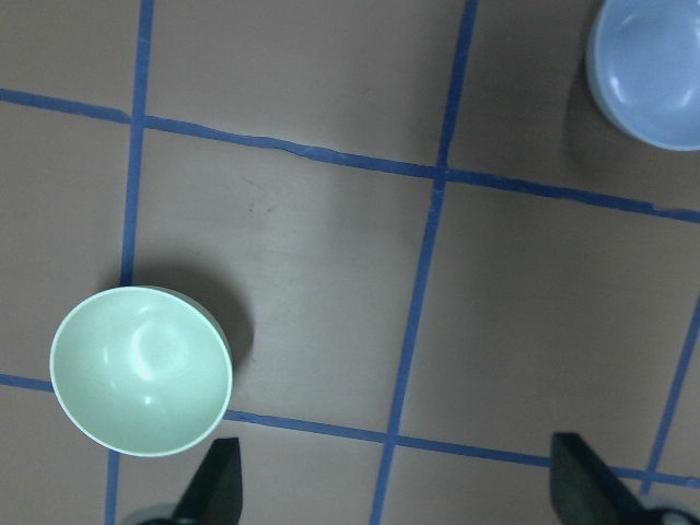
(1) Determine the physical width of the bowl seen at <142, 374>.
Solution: around 13.2 centimeters
